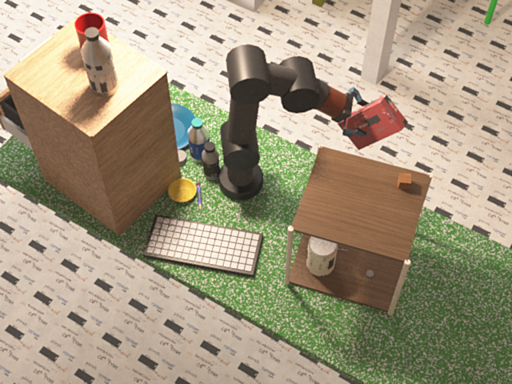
> Tell me the distance between the camera and the bottle located at (99,64). (in m) Leave out the unit.
1.79
> Can you tell how far the box located at (375,122) is from the camera? (in m) Leave out the unit.
2.08
> The spot at pixel (133,254) — depth? (in m) Leave out the unit.
2.17
> From this vantage point, how far off is the cube located at (404,181)? (in m) Leave out the unit.
1.92
> Say how far the box located at (375,122) is from the bottle located at (99,64). (in m) Leave out the unit.
0.72
> How much distance separates the camera from the spot at pixel (292,215)? (in m) Leave out the unit.
2.22
> Depth to the can located at (321,256), please. (in m) Leave out the unit.
2.02
> Seen from the camera, which is farther off, the spot at pixel (481,195) or the spot at pixel (128,116)?
spot at pixel (481,195)
